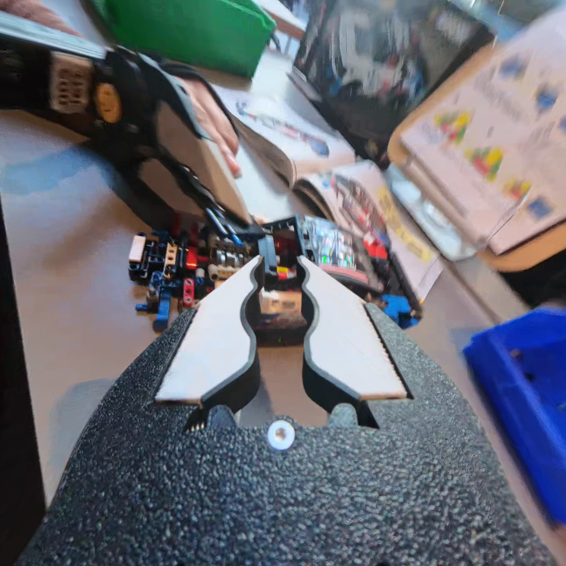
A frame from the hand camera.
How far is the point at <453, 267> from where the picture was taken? Estimated at 47.9 centimetres.
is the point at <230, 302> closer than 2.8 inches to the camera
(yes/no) No
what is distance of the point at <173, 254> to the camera It's roughly 20.6 centimetres from the lens.
